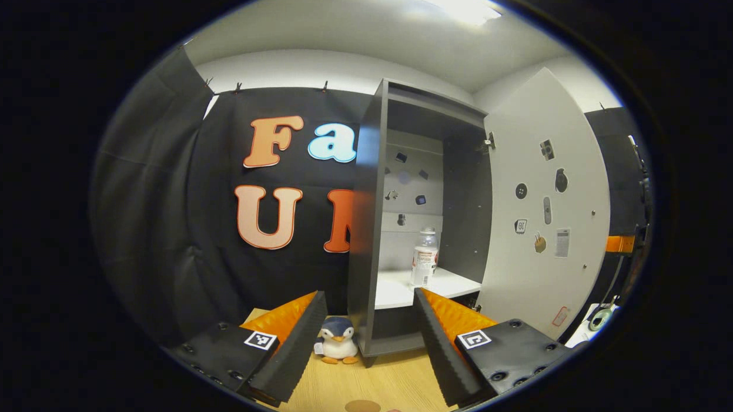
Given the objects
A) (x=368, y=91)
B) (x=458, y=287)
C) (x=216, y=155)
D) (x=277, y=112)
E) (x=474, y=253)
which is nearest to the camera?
(x=458, y=287)

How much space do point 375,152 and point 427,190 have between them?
0.39 metres

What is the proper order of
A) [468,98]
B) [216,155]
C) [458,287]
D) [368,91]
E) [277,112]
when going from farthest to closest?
[468,98] > [368,91] > [277,112] > [216,155] > [458,287]

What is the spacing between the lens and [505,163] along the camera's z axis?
16.29 inches

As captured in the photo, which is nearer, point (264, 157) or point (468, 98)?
point (264, 157)

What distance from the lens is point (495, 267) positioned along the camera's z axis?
403mm

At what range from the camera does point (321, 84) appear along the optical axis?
3.011ft

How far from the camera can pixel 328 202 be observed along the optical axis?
2.560 ft

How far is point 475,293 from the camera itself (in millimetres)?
447

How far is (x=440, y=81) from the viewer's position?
5.174ft

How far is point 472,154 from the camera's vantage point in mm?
570

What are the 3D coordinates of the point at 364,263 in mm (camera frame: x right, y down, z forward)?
(-5, 155, 431)

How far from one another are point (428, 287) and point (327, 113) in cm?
97.8

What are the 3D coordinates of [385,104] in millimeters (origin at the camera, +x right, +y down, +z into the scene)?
(45, -281, 401)

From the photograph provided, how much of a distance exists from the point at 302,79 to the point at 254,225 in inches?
41.55

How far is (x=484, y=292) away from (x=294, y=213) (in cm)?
75.9

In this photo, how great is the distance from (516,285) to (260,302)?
3.342ft

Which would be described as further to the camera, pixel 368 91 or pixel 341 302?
pixel 368 91

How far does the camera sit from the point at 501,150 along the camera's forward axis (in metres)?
0.42

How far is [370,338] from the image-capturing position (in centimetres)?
35.9

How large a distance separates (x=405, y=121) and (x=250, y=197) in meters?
0.70

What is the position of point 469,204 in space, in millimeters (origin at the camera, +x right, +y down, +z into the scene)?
(349, -8, 573)

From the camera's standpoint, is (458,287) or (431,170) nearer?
(458,287)
